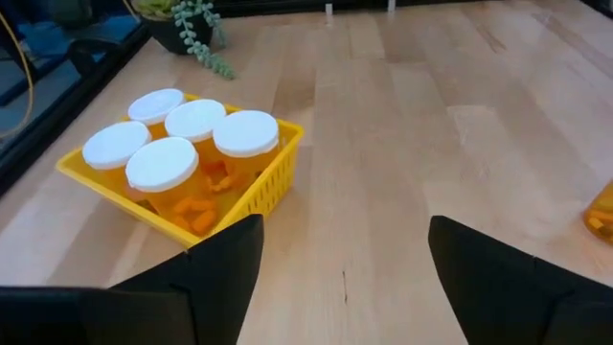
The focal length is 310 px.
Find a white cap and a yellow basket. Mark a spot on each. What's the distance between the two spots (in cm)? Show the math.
White cap: pixel (113, 144), depth ≈ 21.6 cm
Yellow basket: pixel (266, 191), depth ≈ 21.4 cm
Offset across the image ≈ 11.3 cm
Depth offset = 21.6 - 21.4 = 0.2 cm
Straight-line distance = sqrt(offset across the image^2 + depth offset^2) = sqrt(11.3^2 + 0.2^2) = 11.3 cm
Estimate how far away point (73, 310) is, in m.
0.04
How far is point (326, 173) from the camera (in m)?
0.28
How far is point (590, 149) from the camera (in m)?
0.27
